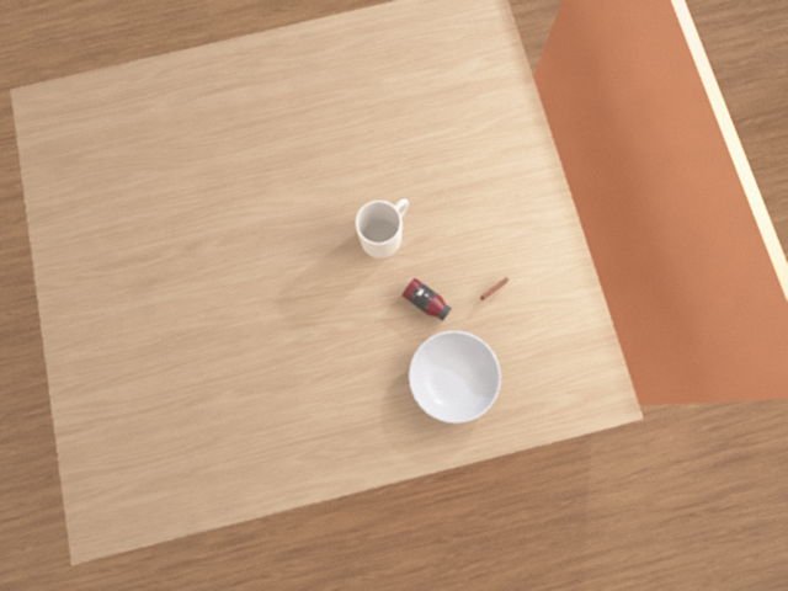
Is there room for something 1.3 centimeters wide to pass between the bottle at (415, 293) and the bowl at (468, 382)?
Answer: Yes.
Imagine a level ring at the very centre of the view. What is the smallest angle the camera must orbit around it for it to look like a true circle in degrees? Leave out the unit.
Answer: 11
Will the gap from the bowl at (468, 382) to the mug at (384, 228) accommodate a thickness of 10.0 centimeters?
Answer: Yes.
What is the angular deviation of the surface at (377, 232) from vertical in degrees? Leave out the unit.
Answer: 90
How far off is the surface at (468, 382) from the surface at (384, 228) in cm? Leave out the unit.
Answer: 33.7
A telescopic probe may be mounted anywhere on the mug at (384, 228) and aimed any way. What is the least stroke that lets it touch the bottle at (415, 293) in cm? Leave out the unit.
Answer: 6.6
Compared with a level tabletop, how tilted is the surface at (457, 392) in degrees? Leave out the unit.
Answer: 1
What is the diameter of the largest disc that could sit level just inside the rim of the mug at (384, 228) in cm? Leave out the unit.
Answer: 7.7
